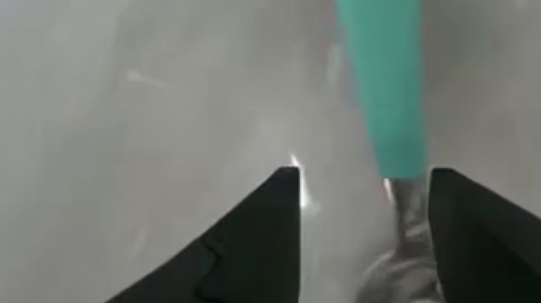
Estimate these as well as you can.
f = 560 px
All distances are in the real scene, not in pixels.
how far the spot at pixel column 179, row 236 from the spot at pixel column 278, row 12
Tell me briefly. It's about 7.0 cm.
how far the spot at pixel column 162, row 18 from the spot at pixel column 58, row 153
Tell me briefly. It's about 4.8 cm.
how far the spot at pixel column 337, row 38 from the spot at pixel column 368, row 264
Tell me briefly. It's about 6.5 cm.
For the spot at pixel column 368, row 264 and the spot at pixel column 337, row 38, how much farther from the camera is the first? Tell me briefly. About 3.4 cm further away.
What depth does the camera see the spot at pixel column 503, row 104 at? Tell me briefly. Close to 11.9 cm.
Say whether the spot at pixel column 179, row 236 is located less than 20 cm from the camera that shot this. (yes/no) yes
